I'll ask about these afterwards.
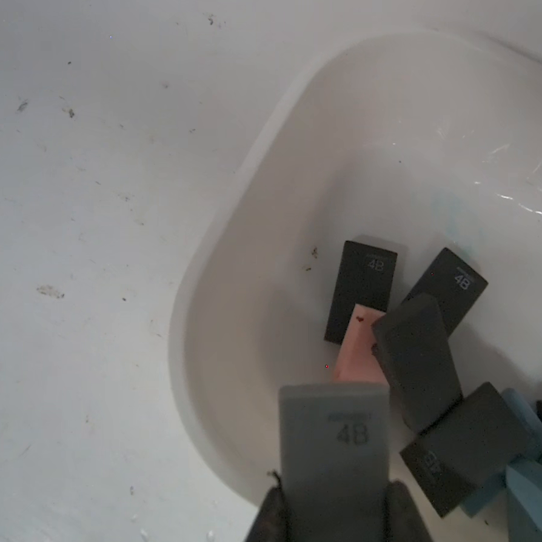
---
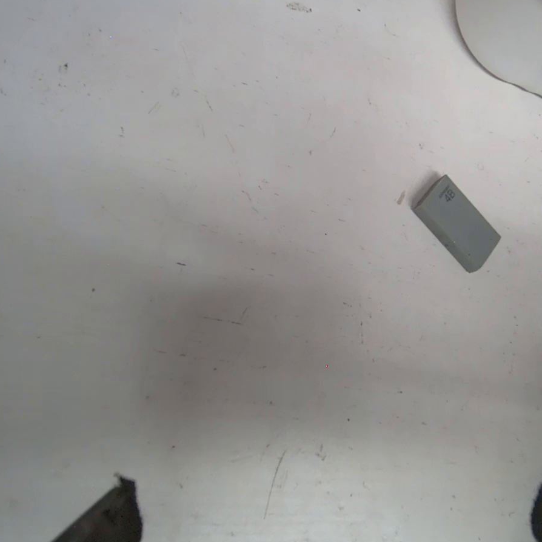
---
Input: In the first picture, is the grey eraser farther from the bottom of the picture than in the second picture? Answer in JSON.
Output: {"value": "no"}
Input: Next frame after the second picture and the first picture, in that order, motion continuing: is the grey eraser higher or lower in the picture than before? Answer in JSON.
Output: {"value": "lower"}
